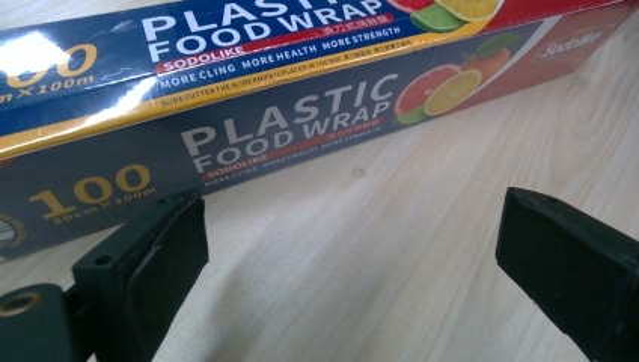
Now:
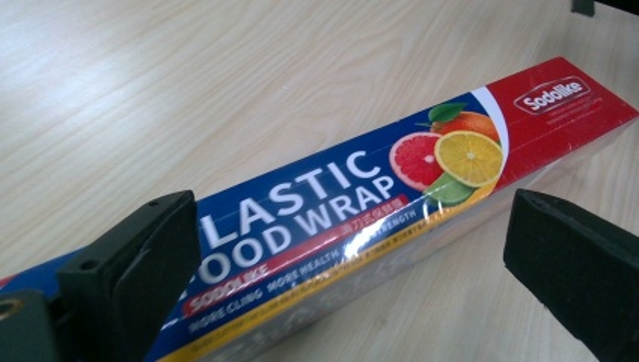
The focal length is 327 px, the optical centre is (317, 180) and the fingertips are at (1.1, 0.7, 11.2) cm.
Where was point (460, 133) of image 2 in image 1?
out of view
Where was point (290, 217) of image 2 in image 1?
[272, 18]
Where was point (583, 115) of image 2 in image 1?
out of view
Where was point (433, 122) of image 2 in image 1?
out of view
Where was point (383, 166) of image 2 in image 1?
out of view
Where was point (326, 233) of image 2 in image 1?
[306, 31]
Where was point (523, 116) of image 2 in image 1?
out of view
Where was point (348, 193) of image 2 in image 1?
[334, 7]
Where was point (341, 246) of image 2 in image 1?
[320, 44]
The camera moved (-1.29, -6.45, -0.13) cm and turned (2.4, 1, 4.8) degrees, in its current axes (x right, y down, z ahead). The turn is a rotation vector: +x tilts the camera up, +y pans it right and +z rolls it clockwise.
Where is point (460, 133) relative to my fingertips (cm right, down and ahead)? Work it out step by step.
Match in image 1: out of view, so can't triangulate
Depth by eye ≈ 14.5 cm
Right of the camera = (x - centre x) × depth / focal length = (460 - 317) × 14.5 / 327 = 6.3 cm
Down from the camera = (y - centre y) × depth / focal length = (133 - 180) × 14.5 / 327 = -2.1 cm
From the fingertips = (right, down, depth) - fingertips = (6.3, -2.1, 14.5) - (1.1, 0.7, 11.2) = (5.2, -2.8, 3.3) cm
Would the fingertips close on that exact spot? no
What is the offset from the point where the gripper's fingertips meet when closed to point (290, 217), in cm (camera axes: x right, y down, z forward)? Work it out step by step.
Match in image 1: (272, 18)
Lens distortion: small
With the camera's turn undone = (272, 18) rotated by (-2.4, -1, -4.8) degrees = (254, 39)
Shift in y = 39 - 217 = -178 px
Pixels from centre = 39 - 180 = -141 px
Depth = (focal length × move down - pixels from centre × move ahead) / shift = (327 × (-6.45) - (-141) × (-0.13)) / (-178) = (-2109.15 - 18.33) / (-178) = -2127.48 / (-178) = 12.0 cm
Right of the camera = (x - centre x) × depth / focal length = (290 - 317) × 12.0 / 327 = -1.0 cm
Down from the camera = (y - centre y) × depth / focal length = (217 - 180) × 12.0 / 327 = 1.4 cm
From the fingertips = (right, down, depth) - fingertips = (-1.0, 1.4, 12.0) - (1.1, 0.7, 11.2) = (-2.1, 0.7, 0.8) cm
Would the fingertips close on that exact spot? maybe
